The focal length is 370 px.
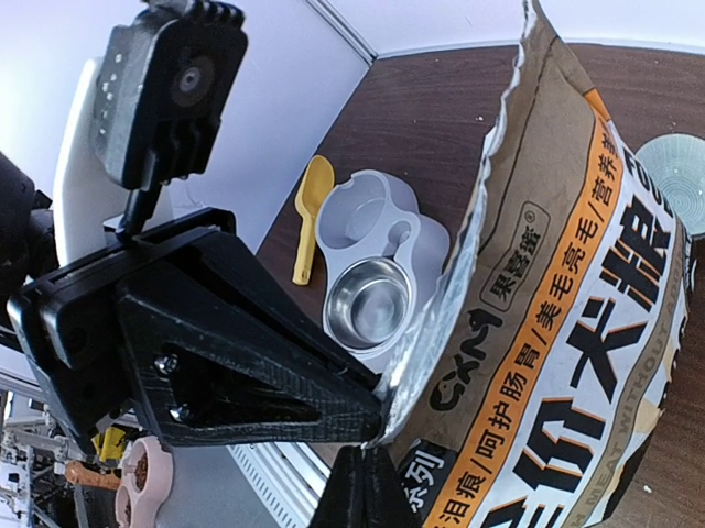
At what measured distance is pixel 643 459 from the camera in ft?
0.741

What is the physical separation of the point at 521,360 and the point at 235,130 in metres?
0.710

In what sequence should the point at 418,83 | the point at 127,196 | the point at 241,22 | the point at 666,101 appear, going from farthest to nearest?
the point at 418,83 > the point at 666,101 > the point at 127,196 > the point at 241,22

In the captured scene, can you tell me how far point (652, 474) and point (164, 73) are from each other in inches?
15.89

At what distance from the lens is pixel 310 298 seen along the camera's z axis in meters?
0.578

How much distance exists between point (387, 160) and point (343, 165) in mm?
104

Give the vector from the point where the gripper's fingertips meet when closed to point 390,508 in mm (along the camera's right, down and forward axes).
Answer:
(5, -6, -30)

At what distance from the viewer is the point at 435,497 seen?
117mm

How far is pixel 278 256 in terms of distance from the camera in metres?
0.689

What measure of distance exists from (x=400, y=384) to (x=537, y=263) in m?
0.070

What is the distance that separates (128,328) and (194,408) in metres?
0.036

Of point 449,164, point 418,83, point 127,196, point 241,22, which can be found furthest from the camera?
point 418,83

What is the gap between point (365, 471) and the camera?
7.8cm

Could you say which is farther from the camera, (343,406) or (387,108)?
(387,108)

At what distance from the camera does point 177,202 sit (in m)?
0.665

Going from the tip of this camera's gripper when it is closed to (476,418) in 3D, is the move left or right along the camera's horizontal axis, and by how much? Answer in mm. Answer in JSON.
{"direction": "right", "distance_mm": 42}

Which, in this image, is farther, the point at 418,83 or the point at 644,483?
the point at 418,83

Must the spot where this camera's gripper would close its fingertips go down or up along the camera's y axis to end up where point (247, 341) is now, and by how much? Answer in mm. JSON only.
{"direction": "up", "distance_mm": 34}

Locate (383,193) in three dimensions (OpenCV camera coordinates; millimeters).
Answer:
(35, -96, 516)

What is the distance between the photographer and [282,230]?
0.714m

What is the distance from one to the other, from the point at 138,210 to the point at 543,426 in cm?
17.0

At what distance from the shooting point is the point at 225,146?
2.268 ft

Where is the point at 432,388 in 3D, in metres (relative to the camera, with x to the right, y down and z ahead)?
(0.025, 0.044, 0.122)

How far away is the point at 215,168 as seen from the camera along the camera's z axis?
693mm

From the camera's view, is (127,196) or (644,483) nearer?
(127,196)

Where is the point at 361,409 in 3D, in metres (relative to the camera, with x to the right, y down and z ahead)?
(0.001, 0.039, 0.093)

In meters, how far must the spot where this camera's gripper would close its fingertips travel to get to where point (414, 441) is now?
0.036
